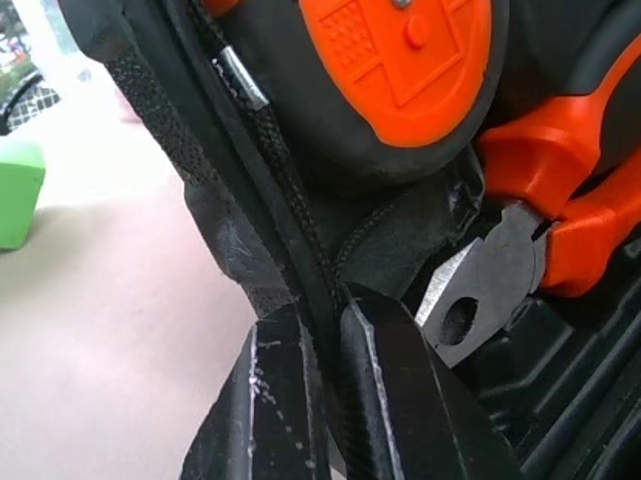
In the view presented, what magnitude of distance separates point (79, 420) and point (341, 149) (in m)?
0.18

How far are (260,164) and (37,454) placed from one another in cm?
18.3

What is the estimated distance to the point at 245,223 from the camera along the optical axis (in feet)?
0.31

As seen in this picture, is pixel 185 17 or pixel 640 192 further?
pixel 640 192

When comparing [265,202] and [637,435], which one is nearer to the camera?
[265,202]

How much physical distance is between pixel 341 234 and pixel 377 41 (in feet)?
0.10

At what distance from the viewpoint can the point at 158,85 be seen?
0.07 m

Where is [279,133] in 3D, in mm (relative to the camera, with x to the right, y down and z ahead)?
(-6, -14, 84)

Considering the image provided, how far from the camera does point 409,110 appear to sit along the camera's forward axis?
9.2 centimetres

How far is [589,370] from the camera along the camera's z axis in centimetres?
12.6

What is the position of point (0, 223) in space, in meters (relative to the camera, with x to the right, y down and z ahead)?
(-0.180, -0.010, 0.330)

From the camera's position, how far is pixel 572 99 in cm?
11.9

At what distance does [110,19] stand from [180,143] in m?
0.02

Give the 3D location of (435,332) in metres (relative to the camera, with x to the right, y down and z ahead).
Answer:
(0.021, 0.017, 0.112)

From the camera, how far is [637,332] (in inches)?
5.25

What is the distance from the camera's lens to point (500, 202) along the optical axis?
0.12 meters

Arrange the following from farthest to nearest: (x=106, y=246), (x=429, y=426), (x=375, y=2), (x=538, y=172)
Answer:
(x=106, y=246) > (x=538, y=172) > (x=375, y=2) > (x=429, y=426)

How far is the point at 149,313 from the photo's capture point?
0.863 ft

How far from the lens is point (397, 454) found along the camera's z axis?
6.0 cm

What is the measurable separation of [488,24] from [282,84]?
0.130 feet

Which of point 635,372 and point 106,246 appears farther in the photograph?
point 106,246

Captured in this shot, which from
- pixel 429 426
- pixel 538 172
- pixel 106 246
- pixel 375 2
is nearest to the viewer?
pixel 429 426
